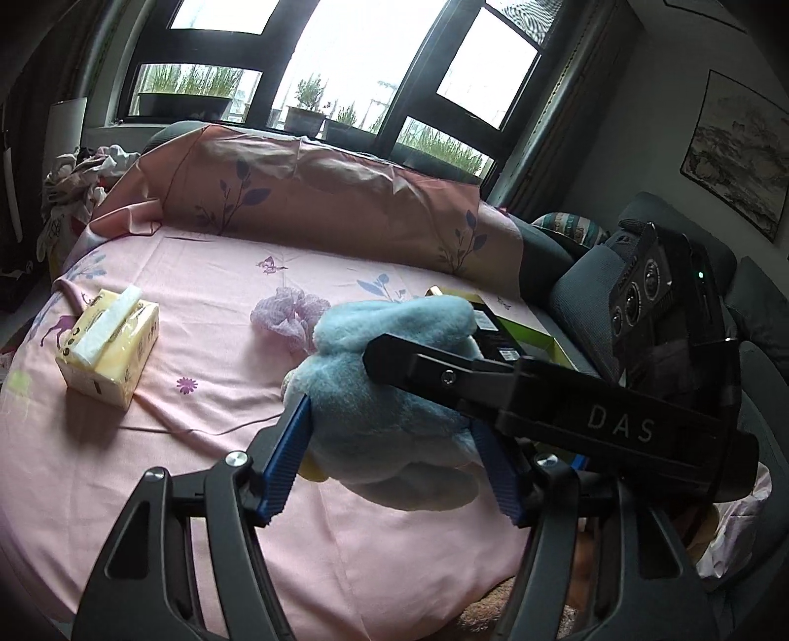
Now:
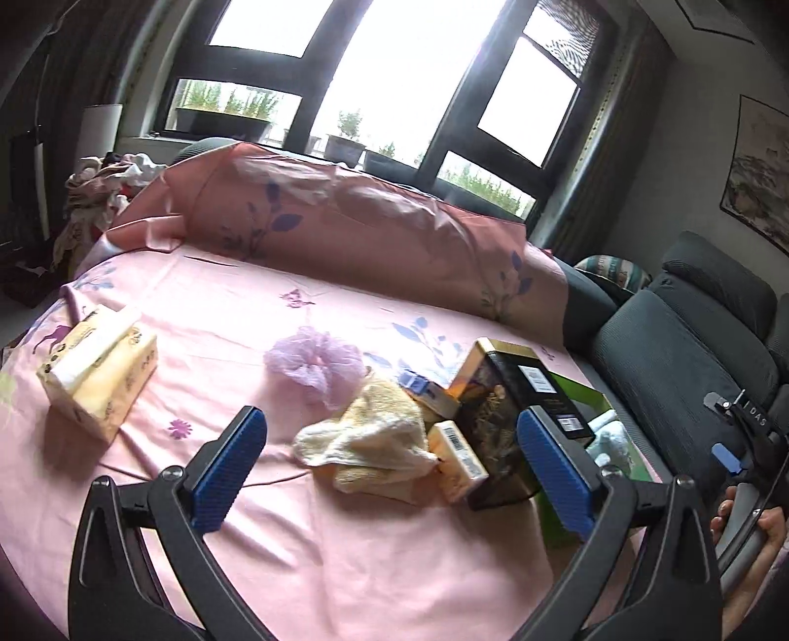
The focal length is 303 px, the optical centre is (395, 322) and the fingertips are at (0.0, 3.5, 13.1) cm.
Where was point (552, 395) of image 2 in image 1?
[494, 332]
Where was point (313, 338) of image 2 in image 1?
[290, 297]
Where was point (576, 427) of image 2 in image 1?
[515, 358]
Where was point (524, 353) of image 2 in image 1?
[474, 300]
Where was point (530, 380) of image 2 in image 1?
[476, 321]
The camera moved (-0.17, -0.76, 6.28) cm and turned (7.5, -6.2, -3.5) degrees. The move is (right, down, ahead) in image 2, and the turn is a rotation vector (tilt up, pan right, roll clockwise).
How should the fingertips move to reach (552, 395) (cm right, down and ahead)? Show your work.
Same point in image 1: (494, 332)
Lens distortion: too large to triangulate
Estimated depth ≈ 26.2 cm
Right of the camera ≈ 15.4 cm
Down from the camera ≈ 7.1 cm
Offset = (right, down, depth) − fingertips = (15.4, 7.1, 26.2) − (0.0, 3.5, 13.1) = (15.4, 3.6, 13.1) cm
Would the fingertips close on that exact spot? no
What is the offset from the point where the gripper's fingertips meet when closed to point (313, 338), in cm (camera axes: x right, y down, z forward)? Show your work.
Same point in image 1: (290, 297)
Lens distortion: too large to triangulate
Estimated depth ≈ 33.2 cm
Right of the camera ≈ -9.2 cm
Down from the camera ≈ 1.7 cm
Offset = (right, down, depth) − fingertips = (-9.2, 1.7, 33.2) − (0.0, 3.5, 13.1) = (-9.2, -1.8, 20.1) cm
Would the fingertips close on that exact spot? no
